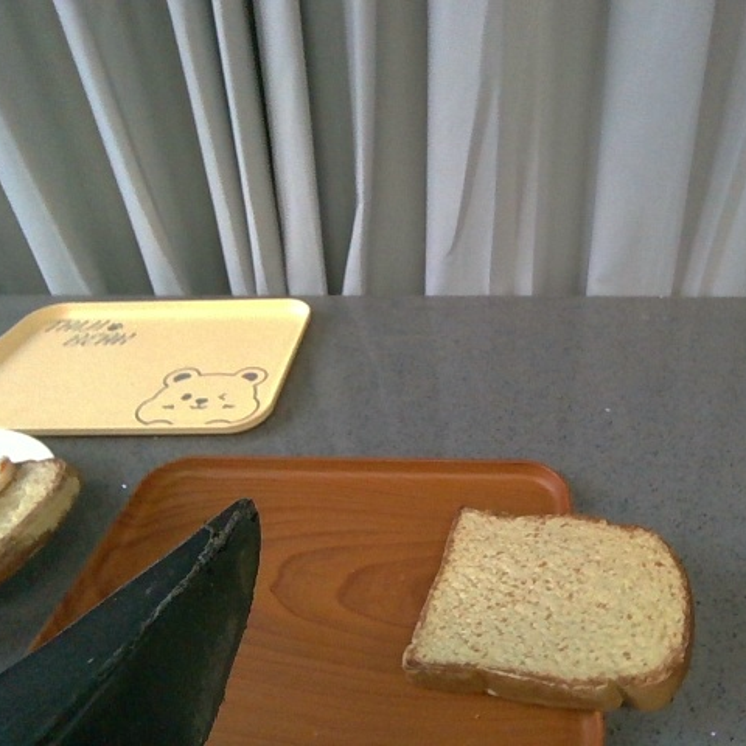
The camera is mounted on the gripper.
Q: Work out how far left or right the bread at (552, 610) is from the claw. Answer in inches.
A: Right 1.5 in.
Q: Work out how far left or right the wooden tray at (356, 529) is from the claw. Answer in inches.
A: Left 3.2 in.
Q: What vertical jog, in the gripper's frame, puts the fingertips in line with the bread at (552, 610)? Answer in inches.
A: Down 8.1 in.
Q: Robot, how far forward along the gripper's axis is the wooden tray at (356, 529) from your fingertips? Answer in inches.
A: 9.2 in.
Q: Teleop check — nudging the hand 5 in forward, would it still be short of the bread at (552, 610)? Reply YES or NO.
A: YES.
